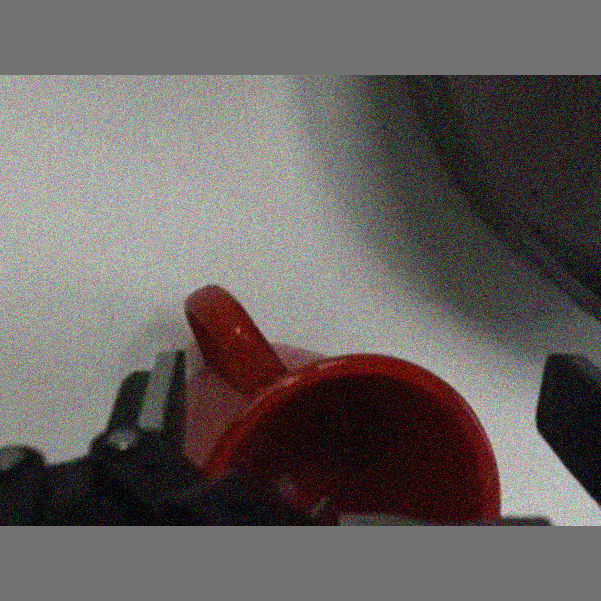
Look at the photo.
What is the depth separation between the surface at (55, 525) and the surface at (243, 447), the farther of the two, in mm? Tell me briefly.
132 millimeters more distance.

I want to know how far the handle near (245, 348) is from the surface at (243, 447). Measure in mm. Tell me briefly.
Just about 76 millimeters.

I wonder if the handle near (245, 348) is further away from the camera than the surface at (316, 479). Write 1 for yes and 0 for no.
0

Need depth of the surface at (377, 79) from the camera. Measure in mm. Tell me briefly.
The surface at (377, 79) sits about 257 millimeters away.

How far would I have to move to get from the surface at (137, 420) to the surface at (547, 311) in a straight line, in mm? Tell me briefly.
Straight line: 214 millimeters.

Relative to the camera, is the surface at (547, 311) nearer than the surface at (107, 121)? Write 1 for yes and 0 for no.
0

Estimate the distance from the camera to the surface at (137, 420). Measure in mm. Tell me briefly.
Somewhere near 122 millimeters.

